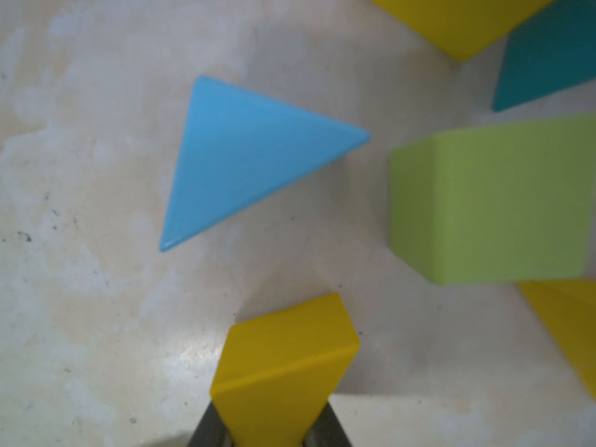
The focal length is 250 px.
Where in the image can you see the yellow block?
(286,360)

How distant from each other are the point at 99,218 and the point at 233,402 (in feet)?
0.25

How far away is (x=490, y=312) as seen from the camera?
9.0 centimetres

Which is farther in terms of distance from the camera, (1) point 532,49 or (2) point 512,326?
(2) point 512,326

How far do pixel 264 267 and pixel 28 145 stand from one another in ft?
0.31

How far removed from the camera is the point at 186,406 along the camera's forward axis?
0.320 feet

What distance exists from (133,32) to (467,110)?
10.2cm

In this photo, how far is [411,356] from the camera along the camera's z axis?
0.09m

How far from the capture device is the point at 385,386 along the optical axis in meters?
0.09

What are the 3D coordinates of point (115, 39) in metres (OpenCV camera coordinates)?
(-0.057, -0.054, 0.075)

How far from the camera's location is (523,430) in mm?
97

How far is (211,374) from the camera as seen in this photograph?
0.10m

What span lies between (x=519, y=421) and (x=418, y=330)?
50 mm

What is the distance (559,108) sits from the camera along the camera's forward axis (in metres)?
0.08

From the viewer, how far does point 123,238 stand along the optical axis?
0.09 metres

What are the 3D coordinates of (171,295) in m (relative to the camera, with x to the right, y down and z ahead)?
(-0.048, 0.026, 0.089)
